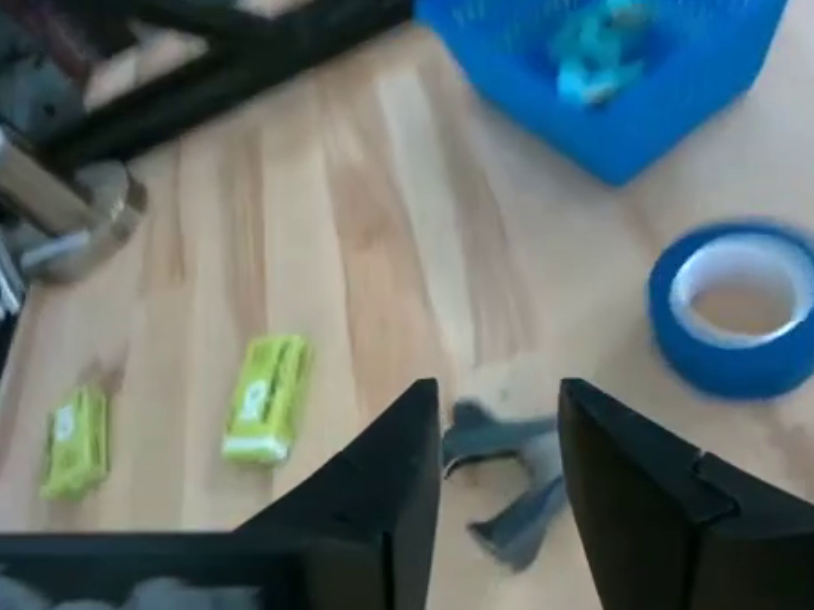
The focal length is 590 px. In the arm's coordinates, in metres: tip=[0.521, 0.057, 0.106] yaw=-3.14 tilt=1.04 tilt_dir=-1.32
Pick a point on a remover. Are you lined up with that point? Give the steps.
Remover: pixel (522, 526)
Where the gripper would land if lowered straight down: (619, 551)
Gap right in the picture ≈ -0.028 m
Gap up in the picture ≈ 0.008 m
Picture right, in the arm's axes = (cos(yaw), sin(yaw)) = (cos(-3.14), sin(-3.14)) = (-1.000, -0.002)
Picture up, in the arm's axes = (-sin(yaw), cos(yaw)) = (0.002, -1.000)
Move = gap right * picture right + gap up * picture up = -0.028 * (-1.000, -0.002) + 0.008 * (0.002, -1.000) = (0.028, -0.008) m
New position = tip + move = (0.521, 0.057) + (0.028, -0.008) = (0.549, 0.049) m
Length of the move = sqrt(0.028^2 + (-0.008)^2) = 0.029 m
Lined up (within 0.02 m)? 0.029 >= 0.02, so no
